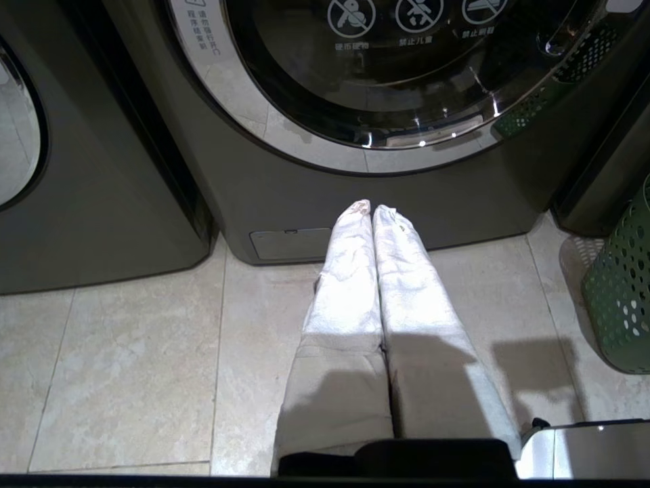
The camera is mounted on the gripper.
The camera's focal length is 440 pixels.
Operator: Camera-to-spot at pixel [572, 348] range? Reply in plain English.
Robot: The spot at pixel [572, 348] sits about 83.0 cm away.
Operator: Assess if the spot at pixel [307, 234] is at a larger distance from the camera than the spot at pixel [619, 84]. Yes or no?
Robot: yes
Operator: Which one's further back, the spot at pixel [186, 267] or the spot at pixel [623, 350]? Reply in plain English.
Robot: The spot at pixel [186, 267] is further away.
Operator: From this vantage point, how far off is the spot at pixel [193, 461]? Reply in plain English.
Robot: Estimated at 78.8 cm.
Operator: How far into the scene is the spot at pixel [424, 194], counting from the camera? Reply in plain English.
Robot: Estimated at 76.7 cm.
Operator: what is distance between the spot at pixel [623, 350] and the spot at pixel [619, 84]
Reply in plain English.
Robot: Roughly 43.5 cm.
